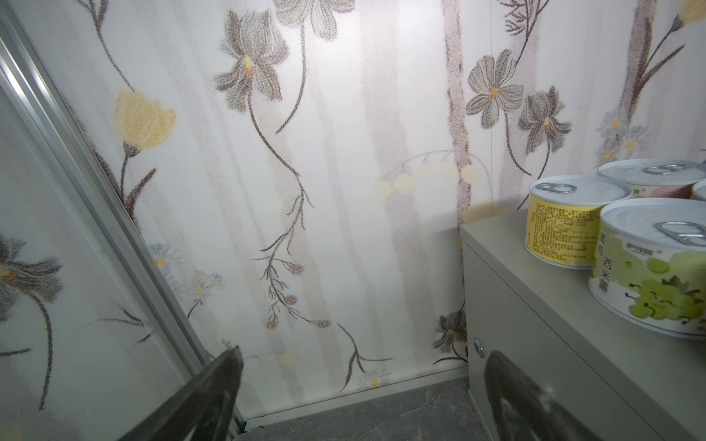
**Check whether the distance from the camera to the point at (76, 93) is below 10 centimeters.**
no

**Which one is closer up, the point at (226, 228) or the point at (639, 293)?**
point at (639, 293)

**Length of the straight line joining the point at (639, 293) and the point at (226, 228), in cm? Just the number.**
47.8

**Tell me the distance between the camera and the point at (449, 279). Answer in cm. Just the number.**
49.3

**Need the farther of the point at (193, 66) and the point at (489, 254) from the camera.**
point at (193, 66)

**need distance the point at (489, 254) to the point at (204, 82)
Answer in cm. Just the number.**
42.2

